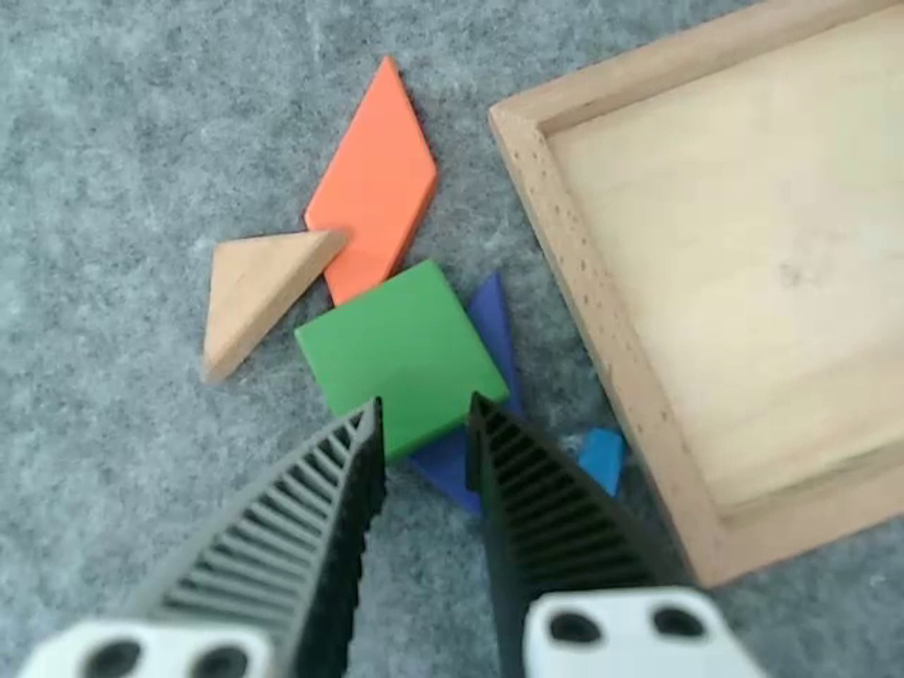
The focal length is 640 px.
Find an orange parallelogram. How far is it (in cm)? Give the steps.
Pixel: (375, 185)
Opposite edges: (330, 164), (425, 213)
Size in pixels = √((425 - 330)² + (213 - 164)²) = 107 px
True size ≈ 2.7 cm
Depth = focal length × true size / size in pixels = 640 × 2.7 / 107 = 16.1 cm
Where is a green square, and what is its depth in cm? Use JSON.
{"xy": [399, 355], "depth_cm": 13.7}
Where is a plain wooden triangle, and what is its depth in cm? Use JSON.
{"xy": [257, 290], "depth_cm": 15.3}
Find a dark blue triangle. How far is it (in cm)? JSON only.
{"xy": [493, 322], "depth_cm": 14.7}
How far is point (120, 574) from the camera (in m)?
0.148
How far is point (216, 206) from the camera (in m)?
0.166
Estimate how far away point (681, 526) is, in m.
0.135
